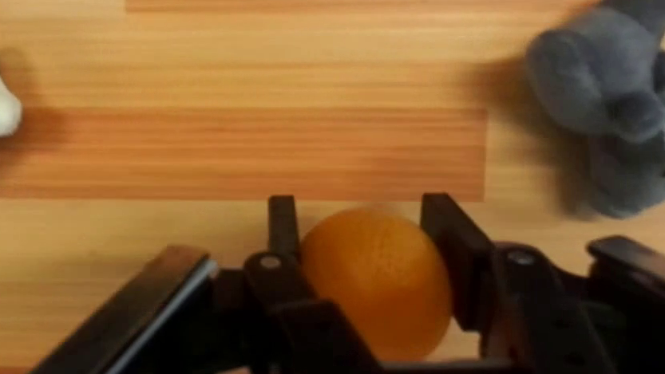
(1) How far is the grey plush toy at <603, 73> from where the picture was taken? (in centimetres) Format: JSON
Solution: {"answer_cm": 15.8}
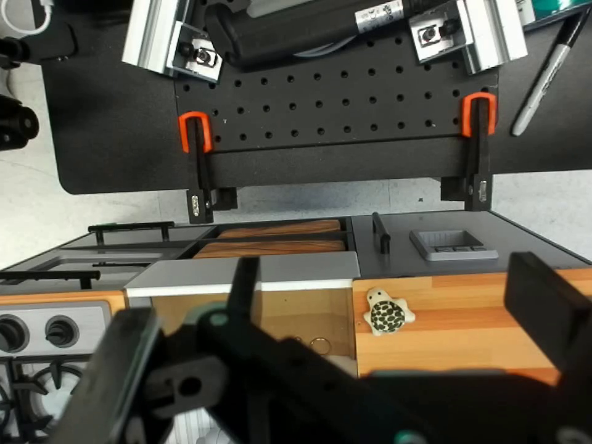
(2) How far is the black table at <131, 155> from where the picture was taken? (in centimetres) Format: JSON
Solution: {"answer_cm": 48.8}
